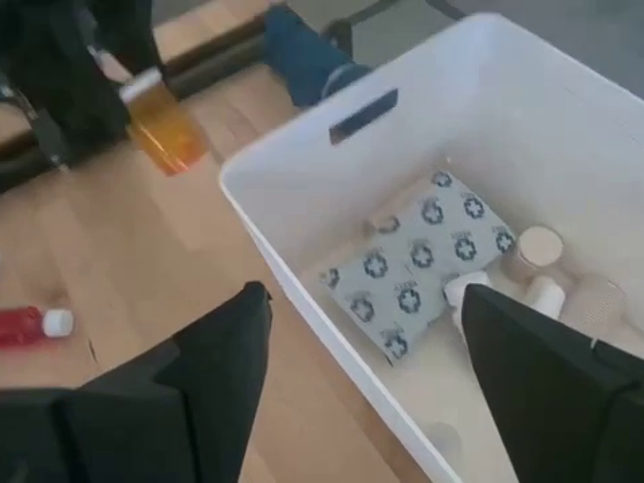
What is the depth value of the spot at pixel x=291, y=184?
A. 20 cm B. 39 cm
B
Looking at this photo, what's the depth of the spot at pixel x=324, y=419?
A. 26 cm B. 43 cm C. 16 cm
B
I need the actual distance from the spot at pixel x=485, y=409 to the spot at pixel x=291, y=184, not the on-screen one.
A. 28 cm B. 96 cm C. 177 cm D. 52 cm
A
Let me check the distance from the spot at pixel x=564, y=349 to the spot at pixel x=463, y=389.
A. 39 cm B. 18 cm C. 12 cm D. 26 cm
A
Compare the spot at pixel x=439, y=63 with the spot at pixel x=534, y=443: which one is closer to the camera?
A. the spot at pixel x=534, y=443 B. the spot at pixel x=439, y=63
A
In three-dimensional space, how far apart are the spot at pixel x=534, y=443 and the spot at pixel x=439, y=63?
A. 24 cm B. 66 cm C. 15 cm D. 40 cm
D
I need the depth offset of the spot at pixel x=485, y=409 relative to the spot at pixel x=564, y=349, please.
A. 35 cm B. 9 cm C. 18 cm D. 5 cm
A
